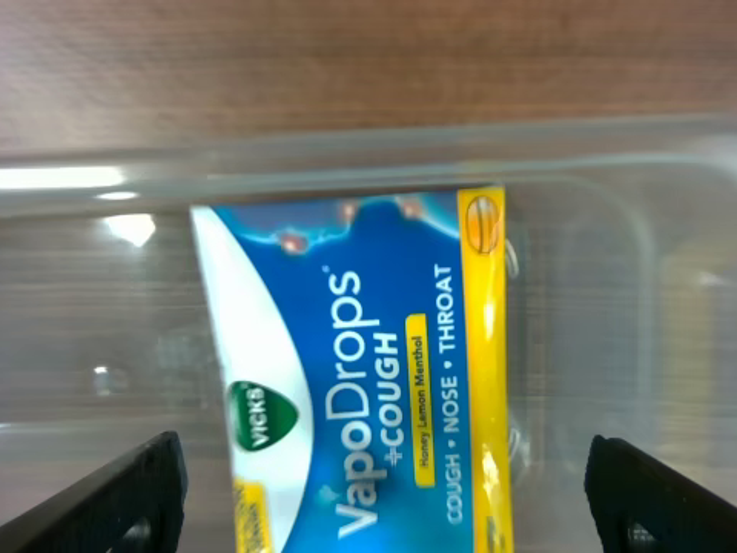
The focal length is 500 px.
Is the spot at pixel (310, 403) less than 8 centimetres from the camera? No
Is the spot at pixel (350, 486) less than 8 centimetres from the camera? No
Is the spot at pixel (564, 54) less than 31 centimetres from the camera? Yes
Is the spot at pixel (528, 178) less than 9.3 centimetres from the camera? No
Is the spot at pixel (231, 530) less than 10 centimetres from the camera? No
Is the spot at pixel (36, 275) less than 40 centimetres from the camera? Yes
